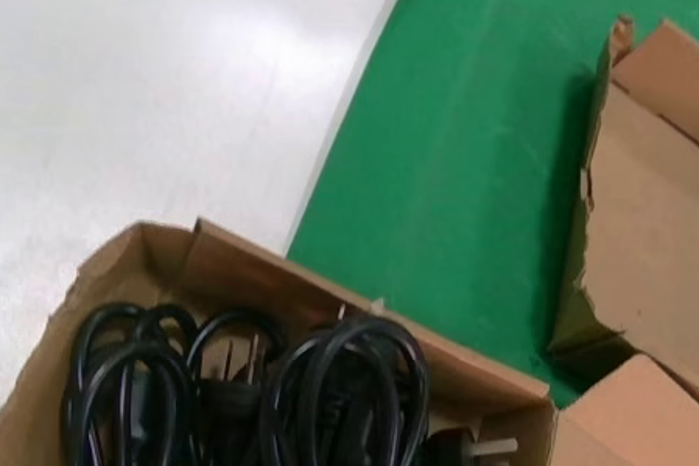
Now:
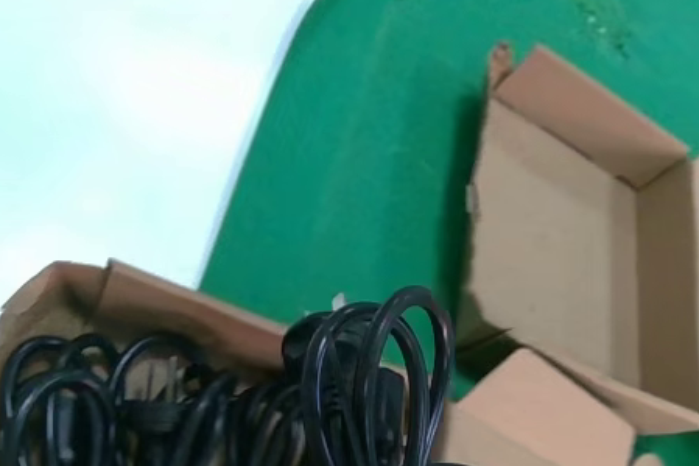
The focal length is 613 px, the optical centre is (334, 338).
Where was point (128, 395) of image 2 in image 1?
[204, 373]
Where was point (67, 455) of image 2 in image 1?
[138, 435]
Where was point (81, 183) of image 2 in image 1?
[167, 143]
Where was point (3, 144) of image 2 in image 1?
[90, 97]
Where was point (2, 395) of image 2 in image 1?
[73, 363]
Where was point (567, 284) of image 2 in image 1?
[678, 288]
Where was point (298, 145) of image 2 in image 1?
[395, 118]
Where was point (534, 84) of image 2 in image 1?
[656, 66]
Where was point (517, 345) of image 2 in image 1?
[633, 350]
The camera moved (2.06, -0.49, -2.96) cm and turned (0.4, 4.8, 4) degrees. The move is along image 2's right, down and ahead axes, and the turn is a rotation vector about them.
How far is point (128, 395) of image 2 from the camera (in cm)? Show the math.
In image 1: (204, 373)
Lens distortion: small
Without the rotation = (204, 373) rotated by (-0.4, -4.8, -4) degrees = (152, 389)
Shift in x = 152 - 128 = 24 px
Pixels from centre = 152 - 334 = -182 px
Depth = (focal length * move right - pixels from centre * move ahead) / shift = (613 * 2.06 - (-182) * (-2.96)) / 24 = (1262.78 - 538.72) / 24 = 724.06 / 24 = 30.2 cm
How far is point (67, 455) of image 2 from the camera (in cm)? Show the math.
In image 1: (138, 435)
Lens distortion: small
Without the rotation = (138, 435) rotated by (-0.4, -4.8, -4) degrees = (87, 458)
Shift in x = 87 - 67 = 20 px
Pixels from centre = 87 - 334 = -247 px
Depth = (focal length * move right - pixels from centre * move ahead) / shift = (613 * 2.06 - (-247) * (-2.96)) / 20 = (1262.78 - 731.12) / 20 = 531.66 / 20 = 26.6 cm
